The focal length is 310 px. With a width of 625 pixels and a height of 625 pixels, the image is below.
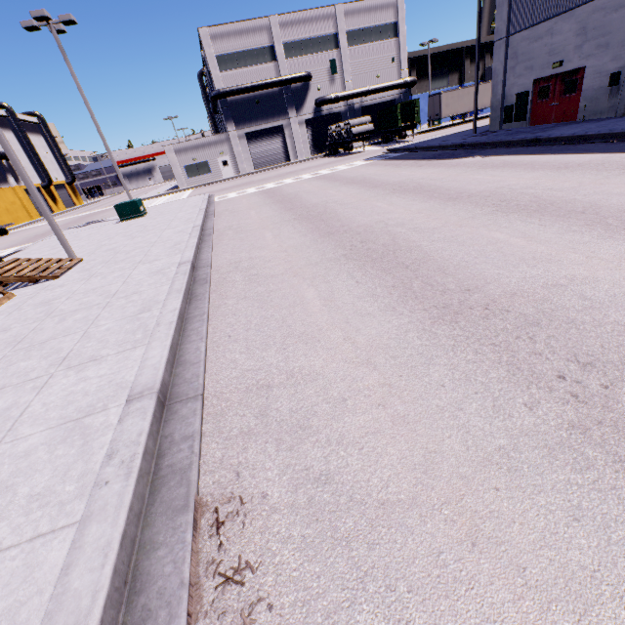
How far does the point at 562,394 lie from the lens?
262cm

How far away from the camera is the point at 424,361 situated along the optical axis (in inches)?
130

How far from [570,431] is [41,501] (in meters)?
4.08

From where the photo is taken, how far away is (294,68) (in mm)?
38125

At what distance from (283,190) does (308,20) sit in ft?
107

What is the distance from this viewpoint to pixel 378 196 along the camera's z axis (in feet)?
37.1

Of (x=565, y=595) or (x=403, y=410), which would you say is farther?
(x=403, y=410)

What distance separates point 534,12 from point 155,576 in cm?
2681

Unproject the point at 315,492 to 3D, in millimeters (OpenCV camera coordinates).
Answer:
(25, 1339, 2322)

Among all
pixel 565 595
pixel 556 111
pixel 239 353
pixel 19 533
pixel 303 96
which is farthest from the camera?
pixel 303 96

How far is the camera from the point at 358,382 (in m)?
3.24

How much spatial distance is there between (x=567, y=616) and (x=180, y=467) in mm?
2656

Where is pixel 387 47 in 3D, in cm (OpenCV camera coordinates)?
(950, -3373, 3975)

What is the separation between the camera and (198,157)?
39.4m

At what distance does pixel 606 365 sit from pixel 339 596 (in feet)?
9.51

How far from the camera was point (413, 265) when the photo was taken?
18.1 feet

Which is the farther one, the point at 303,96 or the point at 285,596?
the point at 303,96

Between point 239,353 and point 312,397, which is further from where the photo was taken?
point 239,353

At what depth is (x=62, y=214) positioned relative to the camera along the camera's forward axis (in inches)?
1992

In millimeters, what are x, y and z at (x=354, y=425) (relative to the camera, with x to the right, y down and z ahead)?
(369, 1004, 2781)

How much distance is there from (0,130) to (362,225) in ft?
36.8

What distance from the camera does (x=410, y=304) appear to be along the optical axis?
14.4ft

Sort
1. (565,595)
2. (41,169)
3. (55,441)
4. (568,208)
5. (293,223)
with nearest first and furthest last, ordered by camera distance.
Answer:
(565,595) → (55,441) → (568,208) → (293,223) → (41,169)
